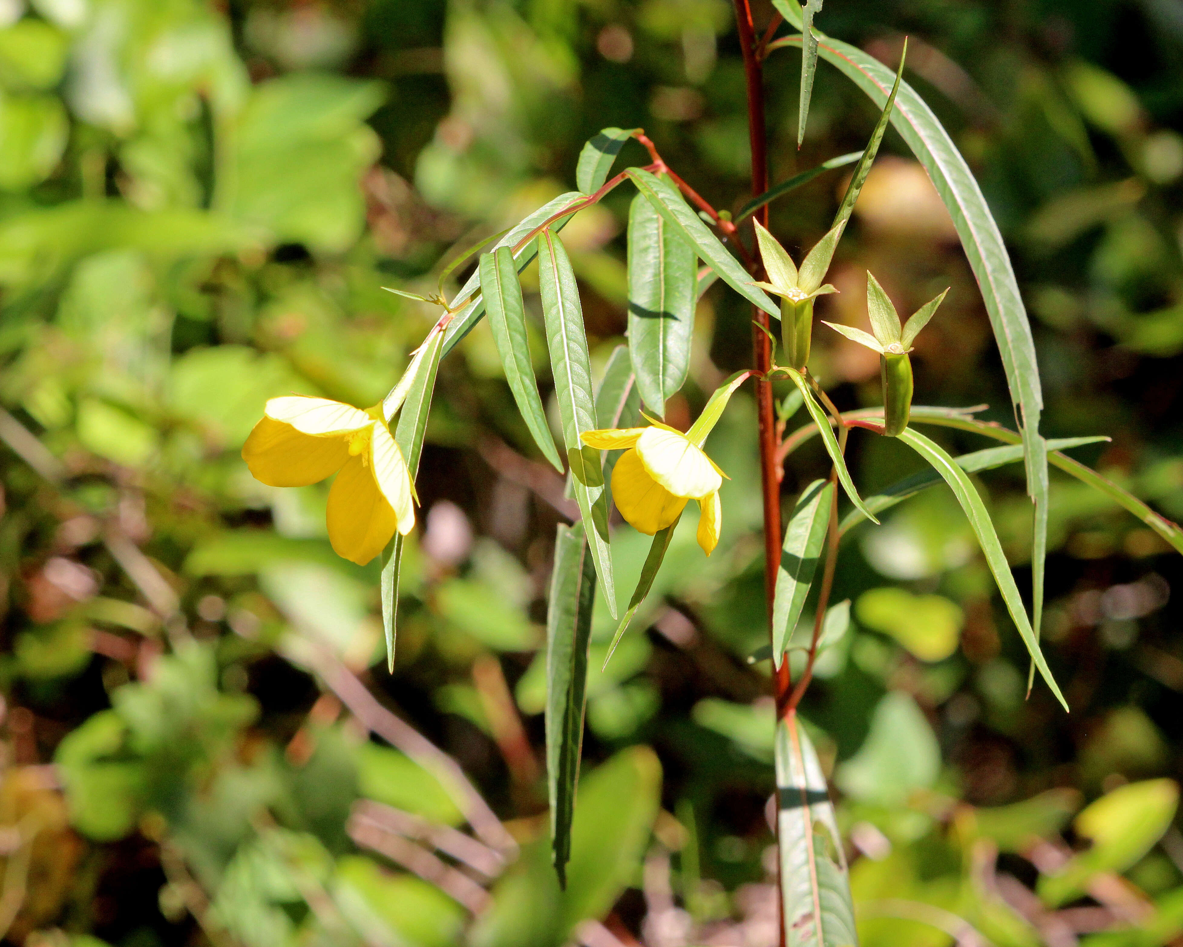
1. I'd like the real length of the curved leaf at (576, 397), please. Measure in metres. Round it.
0.06
